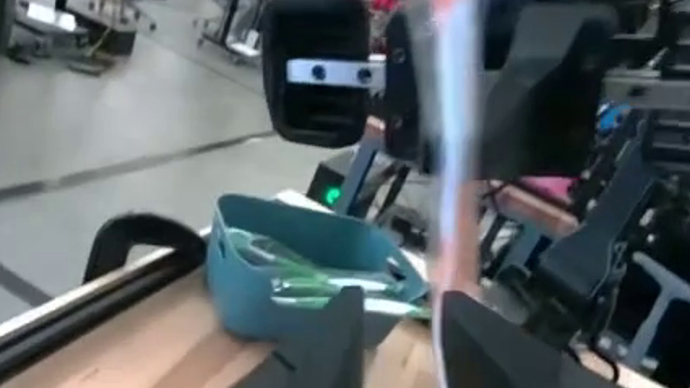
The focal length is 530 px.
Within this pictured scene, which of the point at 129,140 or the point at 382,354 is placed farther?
the point at 129,140

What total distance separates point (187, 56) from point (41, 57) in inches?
65.62

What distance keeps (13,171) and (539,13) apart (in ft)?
8.213

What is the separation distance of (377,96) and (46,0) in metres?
4.621

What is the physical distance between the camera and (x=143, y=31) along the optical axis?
17.135ft

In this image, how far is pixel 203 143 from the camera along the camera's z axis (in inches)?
133.40

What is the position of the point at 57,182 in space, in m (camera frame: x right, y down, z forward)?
(-1.230, -0.046, 2.277)

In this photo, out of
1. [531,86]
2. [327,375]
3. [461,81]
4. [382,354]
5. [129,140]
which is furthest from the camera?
[129,140]

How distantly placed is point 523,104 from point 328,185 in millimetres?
2105

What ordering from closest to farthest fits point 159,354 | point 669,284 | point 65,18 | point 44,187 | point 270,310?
point 159,354
point 270,310
point 669,284
point 44,187
point 65,18

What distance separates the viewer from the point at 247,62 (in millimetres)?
5630

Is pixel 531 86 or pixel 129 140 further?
pixel 129 140

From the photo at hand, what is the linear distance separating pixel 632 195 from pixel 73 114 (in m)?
3.090

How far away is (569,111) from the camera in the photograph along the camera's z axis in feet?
0.598

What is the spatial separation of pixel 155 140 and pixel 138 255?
2.824 metres

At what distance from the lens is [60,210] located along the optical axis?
209.4 cm

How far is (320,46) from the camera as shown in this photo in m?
0.226

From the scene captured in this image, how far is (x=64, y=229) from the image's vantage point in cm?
199.1

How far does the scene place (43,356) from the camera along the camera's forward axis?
359mm

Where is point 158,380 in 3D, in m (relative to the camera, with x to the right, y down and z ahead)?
(-0.137, 0.137, 0.380)

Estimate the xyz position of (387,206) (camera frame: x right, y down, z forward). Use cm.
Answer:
(22.7, 7.3, 281.2)

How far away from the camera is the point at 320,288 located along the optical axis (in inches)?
20.02

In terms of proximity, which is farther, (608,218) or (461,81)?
(608,218)
